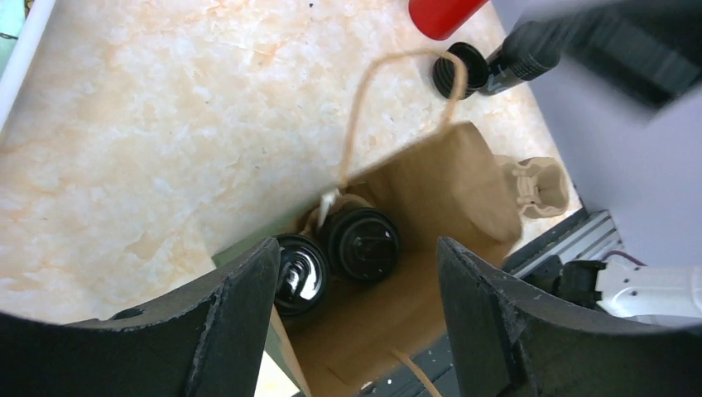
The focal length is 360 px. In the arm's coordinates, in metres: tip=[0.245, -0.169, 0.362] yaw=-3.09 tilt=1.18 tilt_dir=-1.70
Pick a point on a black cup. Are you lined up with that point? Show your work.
Black cup: at (303, 276)
Spot straight below the gripper: (246, 280)
Offset right in the image ≈ 0.042 m
Offset up in the image ≈ 0.001 m
Image right, in the arm's axes = (cos(yaw), sin(yaw)) = (cos(-3.09), sin(-3.09)) = (-0.999, -0.052)
Image up, in the arm's axes = (-sin(yaw), cos(yaw)) = (0.052, -0.999)
Move = offset right · image right + offset up · image up = 0.042 · (-0.999, -0.052) + 0.001 · (0.052, -0.999) = (-0.042, -0.003) m
Goal = tip + move = (0.245, -0.169) + (-0.042, -0.003) = (0.203, -0.172) m
Length of the move = √((-0.042)² + (-0.003)²) = 0.042 m
Lined up (within 0.02 m)? 0.042 ≥ 0.02, so no
